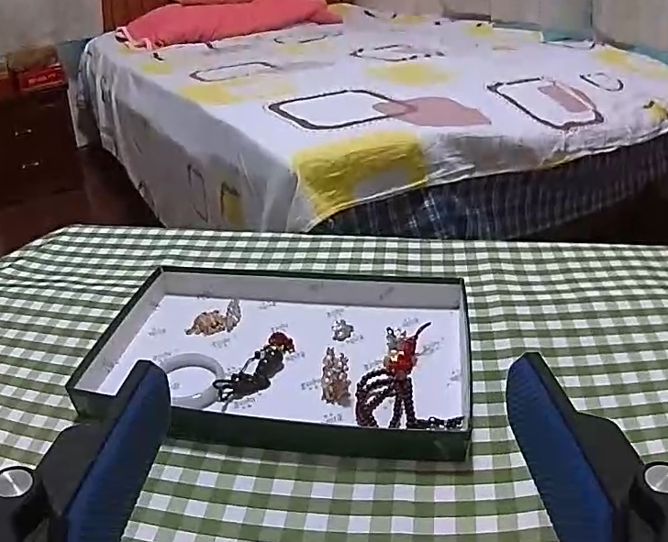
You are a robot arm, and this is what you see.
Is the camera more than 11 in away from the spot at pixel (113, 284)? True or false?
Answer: true
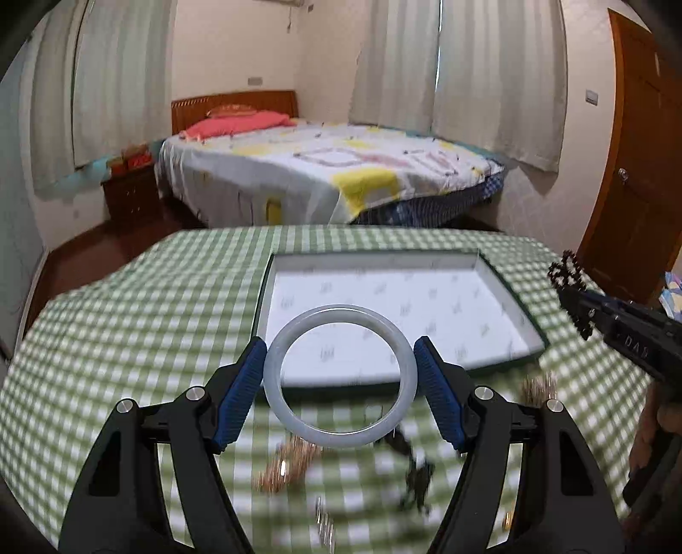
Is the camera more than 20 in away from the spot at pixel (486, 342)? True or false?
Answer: false
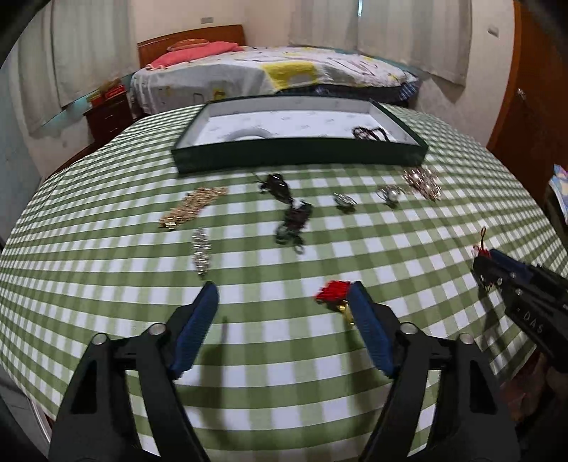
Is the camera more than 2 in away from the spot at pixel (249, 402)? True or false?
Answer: true
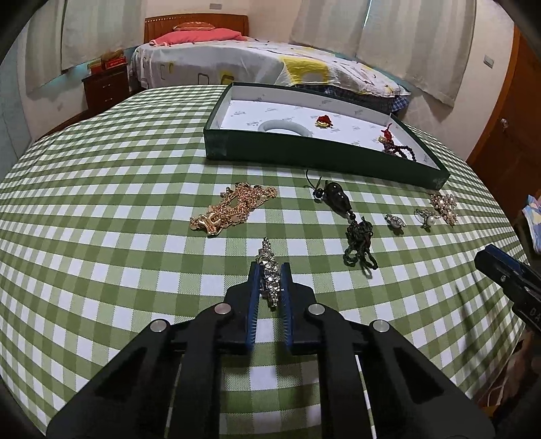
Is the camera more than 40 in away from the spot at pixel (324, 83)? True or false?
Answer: false
